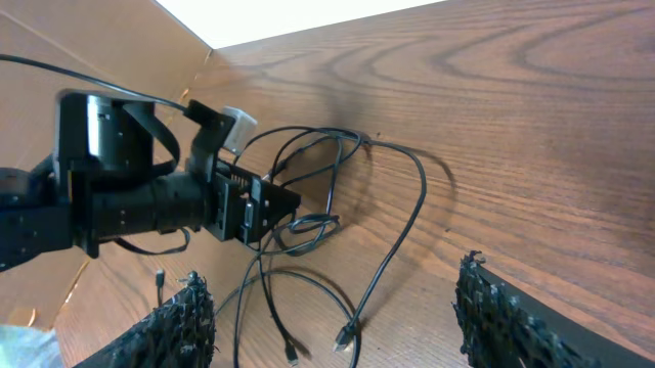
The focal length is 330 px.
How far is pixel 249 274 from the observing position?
17.65 inches

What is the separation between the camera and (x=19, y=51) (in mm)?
662

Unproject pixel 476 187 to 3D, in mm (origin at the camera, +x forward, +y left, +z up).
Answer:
(313, -144, -5)

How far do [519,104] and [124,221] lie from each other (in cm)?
37.8

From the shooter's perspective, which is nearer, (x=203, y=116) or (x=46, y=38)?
(x=203, y=116)

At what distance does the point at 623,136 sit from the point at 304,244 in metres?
0.319

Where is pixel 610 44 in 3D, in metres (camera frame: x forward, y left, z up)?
(0.295, -0.257, 0.123)

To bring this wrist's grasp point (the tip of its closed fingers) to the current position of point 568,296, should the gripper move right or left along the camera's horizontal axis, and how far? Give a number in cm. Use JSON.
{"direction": "right", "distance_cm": 17.7}

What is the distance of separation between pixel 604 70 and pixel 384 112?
8.58 inches

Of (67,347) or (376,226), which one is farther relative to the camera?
(67,347)

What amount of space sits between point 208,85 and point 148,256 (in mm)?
428

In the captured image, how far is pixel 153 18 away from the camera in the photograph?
2.644ft

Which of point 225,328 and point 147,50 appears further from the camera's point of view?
point 147,50

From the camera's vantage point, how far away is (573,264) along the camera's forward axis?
9.61 inches

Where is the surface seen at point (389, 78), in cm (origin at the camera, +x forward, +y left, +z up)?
(44.8, -8.8, 14.0)

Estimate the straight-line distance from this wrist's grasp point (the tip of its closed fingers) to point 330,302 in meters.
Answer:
0.277

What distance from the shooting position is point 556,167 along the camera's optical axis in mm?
279

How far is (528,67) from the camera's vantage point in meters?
0.333

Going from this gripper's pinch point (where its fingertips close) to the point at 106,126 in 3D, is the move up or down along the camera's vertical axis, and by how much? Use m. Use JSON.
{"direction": "up", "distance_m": 0.078}

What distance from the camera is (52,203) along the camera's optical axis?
0.810 ft

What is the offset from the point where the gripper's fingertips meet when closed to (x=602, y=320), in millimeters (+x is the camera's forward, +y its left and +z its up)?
(128, -188, -59)

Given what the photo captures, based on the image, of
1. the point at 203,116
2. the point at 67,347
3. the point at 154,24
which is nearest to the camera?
the point at 203,116

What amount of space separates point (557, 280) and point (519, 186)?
8.3 cm

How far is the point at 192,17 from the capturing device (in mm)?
812

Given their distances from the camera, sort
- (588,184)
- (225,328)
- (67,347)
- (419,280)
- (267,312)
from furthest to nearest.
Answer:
(67,347) → (225,328) → (267,312) → (419,280) → (588,184)

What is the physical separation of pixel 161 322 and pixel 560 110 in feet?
1.143

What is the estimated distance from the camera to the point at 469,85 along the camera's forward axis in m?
0.366
